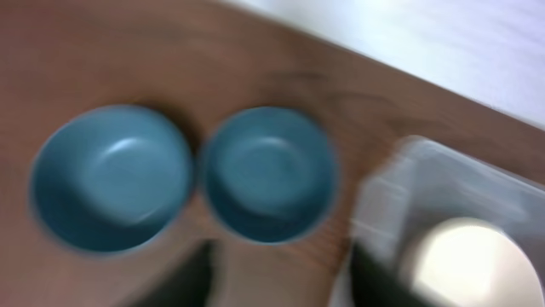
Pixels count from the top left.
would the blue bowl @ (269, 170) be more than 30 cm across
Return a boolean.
False
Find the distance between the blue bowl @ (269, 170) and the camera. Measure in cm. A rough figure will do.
40
